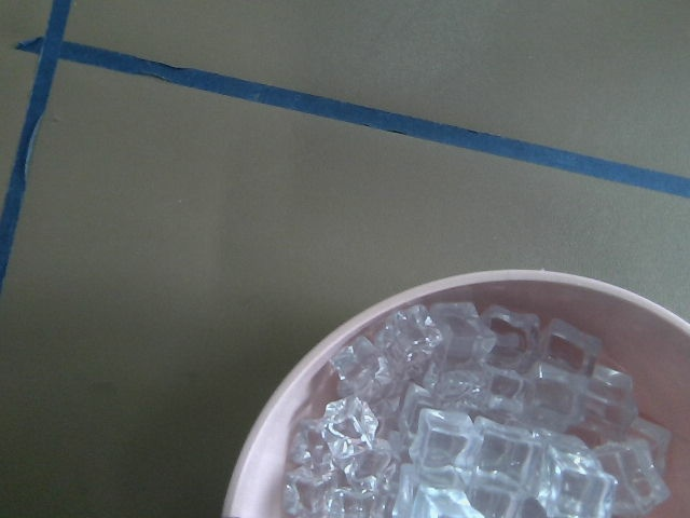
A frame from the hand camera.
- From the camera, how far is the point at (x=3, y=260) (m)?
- 0.269 m
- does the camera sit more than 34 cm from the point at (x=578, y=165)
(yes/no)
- no
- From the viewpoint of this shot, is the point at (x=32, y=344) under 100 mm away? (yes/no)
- no
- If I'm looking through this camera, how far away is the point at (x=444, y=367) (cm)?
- 21.6 cm
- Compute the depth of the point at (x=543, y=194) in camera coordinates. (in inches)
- 10.4 in
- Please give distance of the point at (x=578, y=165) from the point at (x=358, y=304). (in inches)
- 5.4 in
